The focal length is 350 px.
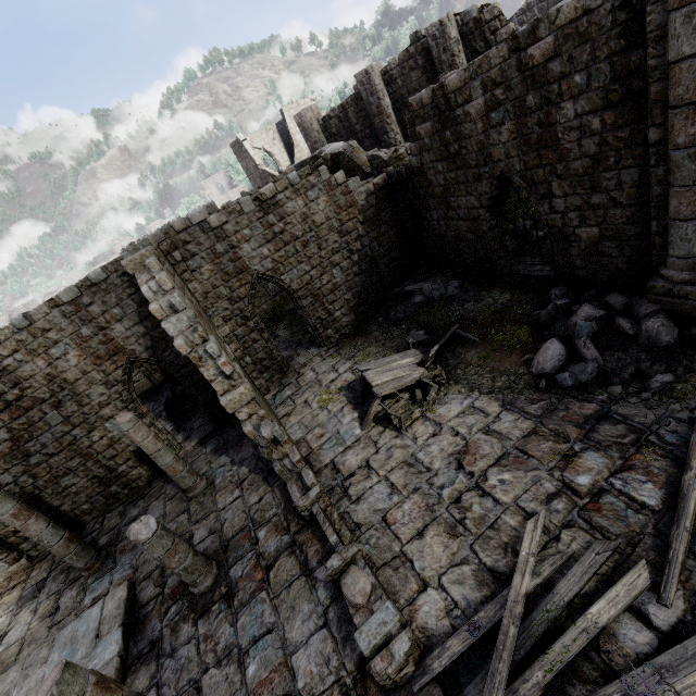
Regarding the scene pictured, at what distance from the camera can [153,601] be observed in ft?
27.5

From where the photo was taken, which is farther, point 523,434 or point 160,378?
point 160,378

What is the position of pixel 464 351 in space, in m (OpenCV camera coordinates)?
(3.56, 0.12, 10.61)

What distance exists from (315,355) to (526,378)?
8.51 meters

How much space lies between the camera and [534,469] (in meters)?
6.82

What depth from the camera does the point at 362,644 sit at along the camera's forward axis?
202 inches

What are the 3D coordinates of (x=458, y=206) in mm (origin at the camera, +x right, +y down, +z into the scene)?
(3796, -4881, 11969)

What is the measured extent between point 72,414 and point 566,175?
16.2 meters

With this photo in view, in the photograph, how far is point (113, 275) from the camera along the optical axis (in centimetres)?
1112

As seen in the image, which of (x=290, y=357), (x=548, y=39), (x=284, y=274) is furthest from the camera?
(x=290, y=357)

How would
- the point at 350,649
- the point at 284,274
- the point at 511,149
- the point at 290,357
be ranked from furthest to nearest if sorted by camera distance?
the point at 290,357 > the point at 284,274 > the point at 511,149 > the point at 350,649

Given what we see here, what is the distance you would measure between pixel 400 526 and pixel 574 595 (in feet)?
9.99

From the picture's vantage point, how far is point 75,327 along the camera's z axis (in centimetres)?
1104

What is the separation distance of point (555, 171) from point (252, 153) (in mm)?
28121

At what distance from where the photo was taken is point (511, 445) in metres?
7.47

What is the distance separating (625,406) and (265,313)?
1974 centimetres

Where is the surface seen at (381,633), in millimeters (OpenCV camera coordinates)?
(490, 4220, 5145)

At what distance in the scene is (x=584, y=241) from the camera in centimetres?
898

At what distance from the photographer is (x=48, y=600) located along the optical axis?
33.3 ft

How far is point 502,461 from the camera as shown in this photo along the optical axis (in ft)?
23.8

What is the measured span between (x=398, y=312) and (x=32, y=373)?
12.5m

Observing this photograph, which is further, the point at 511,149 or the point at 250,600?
the point at 511,149

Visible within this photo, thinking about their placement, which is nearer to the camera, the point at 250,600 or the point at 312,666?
the point at 312,666
